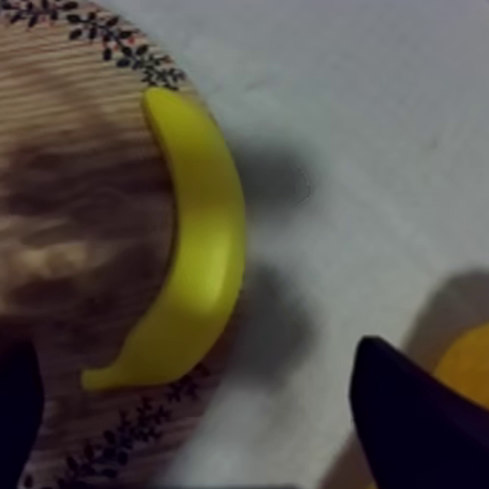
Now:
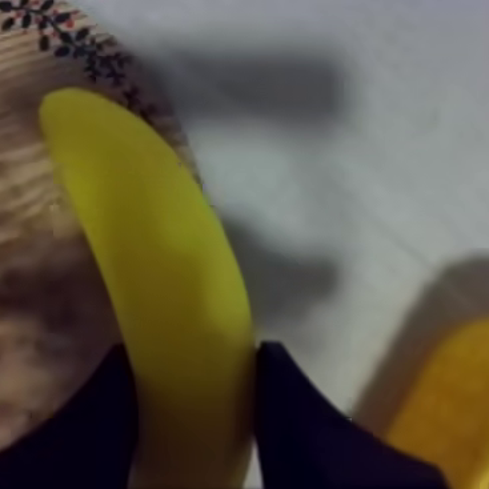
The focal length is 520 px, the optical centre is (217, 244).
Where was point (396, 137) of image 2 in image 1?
[407, 163]
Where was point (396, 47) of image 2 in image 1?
[407, 86]
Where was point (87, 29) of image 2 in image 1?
[146, 47]
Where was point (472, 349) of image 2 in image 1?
[480, 342]
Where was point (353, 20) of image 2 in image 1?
[371, 62]
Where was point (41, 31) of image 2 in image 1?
[105, 44]
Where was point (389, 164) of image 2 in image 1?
[401, 186]
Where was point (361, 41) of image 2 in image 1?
[378, 80]
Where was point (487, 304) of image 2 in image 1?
[487, 317]
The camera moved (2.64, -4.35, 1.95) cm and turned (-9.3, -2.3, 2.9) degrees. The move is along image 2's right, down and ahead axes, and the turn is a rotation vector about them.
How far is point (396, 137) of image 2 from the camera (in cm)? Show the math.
Same point in image 1: (407, 163)
Lens distortion: too large to triangulate
Depth ≈ 24.9 cm
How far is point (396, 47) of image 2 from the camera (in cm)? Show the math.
Same point in image 1: (407, 86)
Lens distortion: too large to triangulate
Depth ≈ 24.6 cm
